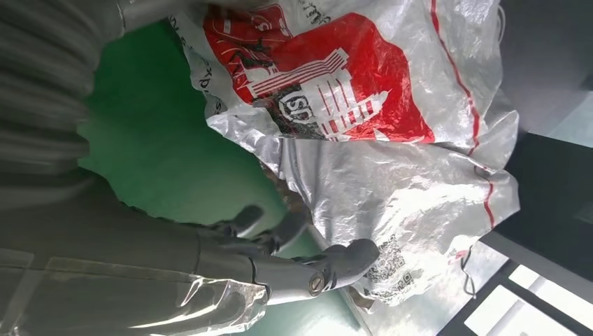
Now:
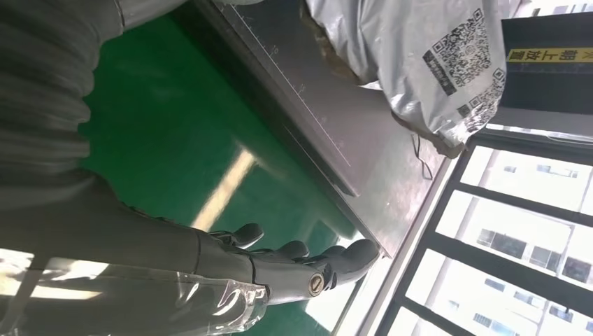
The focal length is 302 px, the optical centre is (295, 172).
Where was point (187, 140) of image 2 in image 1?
[179, 201]
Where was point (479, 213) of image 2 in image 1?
[522, 322]
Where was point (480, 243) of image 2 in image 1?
out of view
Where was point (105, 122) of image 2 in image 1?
[82, 165]
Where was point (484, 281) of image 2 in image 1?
out of view
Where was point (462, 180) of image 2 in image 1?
[511, 277]
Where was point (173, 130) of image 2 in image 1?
[166, 188]
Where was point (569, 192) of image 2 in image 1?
out of view
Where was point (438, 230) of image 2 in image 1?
[467, 323]
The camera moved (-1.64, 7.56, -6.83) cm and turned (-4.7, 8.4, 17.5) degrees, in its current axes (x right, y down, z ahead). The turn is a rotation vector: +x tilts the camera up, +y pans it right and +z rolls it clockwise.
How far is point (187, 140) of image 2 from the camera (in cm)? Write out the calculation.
In image 1: (179, 201)
Lens distortion: small
Without the rotation = (179, 201) rotated by (4.7, -8.4, -17.5) degrees = (138, 220)
Parallax in y = 220 − 140 = 80 px
Pixels from centre = 220 − 172 = 48 px
Depth = (focal length × move down − pixels from centre × move ahead) ÷ parallax = (302 × 7.56 − 48 × (-6.83)) ÷ 80 = (2283.12 − (-327.84)) ÷ 80 = 2610.96 ÷ 80 = 32.6 cm
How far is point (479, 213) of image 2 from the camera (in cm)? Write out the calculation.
In image 1: (522, 322)
Lens distortion: small
Without the rotation = (522, 322) rotated by (4.7, -8.4, -17.5) degrees = (481, 221)
Parallax in y = 221 − 213 = 8 px, too small to triangulate
Depth ≈ 311.9 cm
